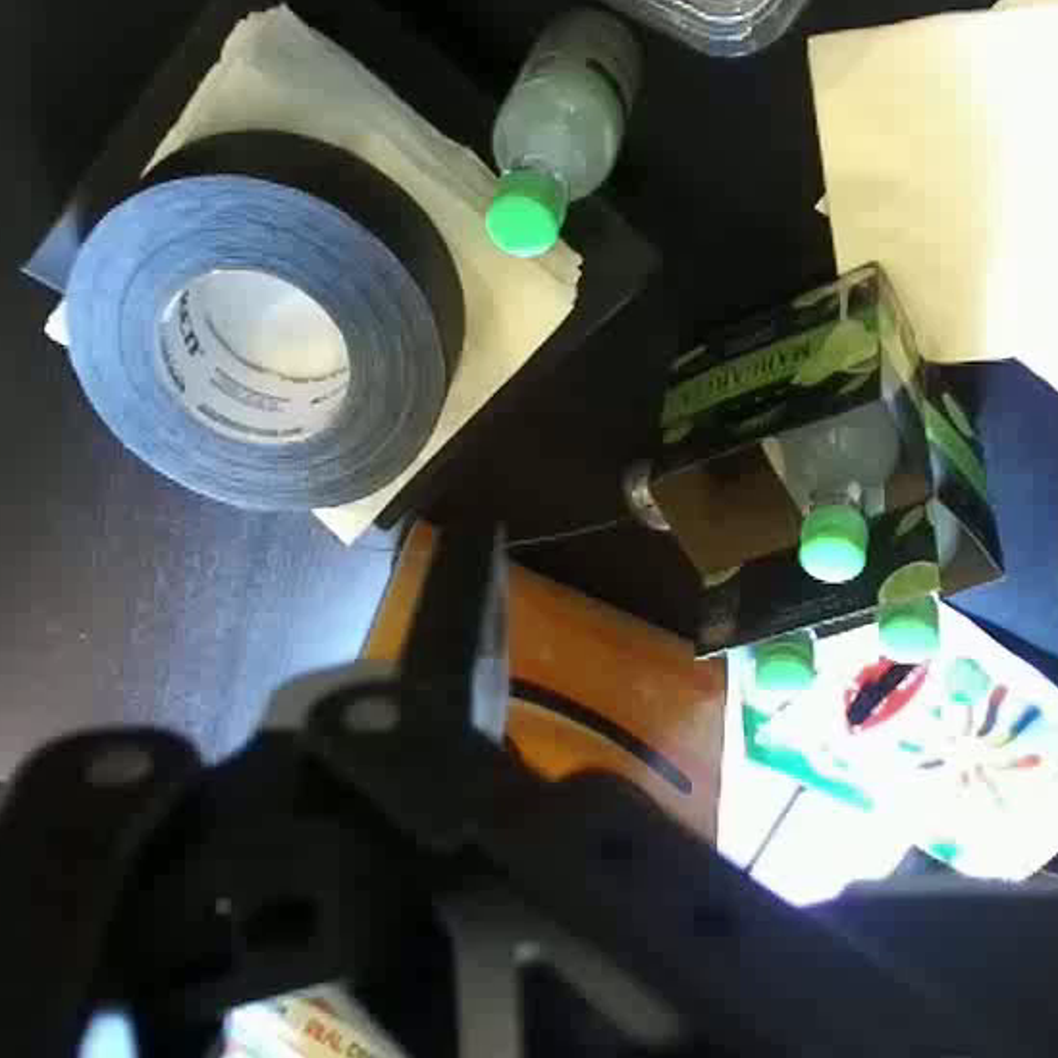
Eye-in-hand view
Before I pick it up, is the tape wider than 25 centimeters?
nope
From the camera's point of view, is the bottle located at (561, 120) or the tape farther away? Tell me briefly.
The tape, by depth.
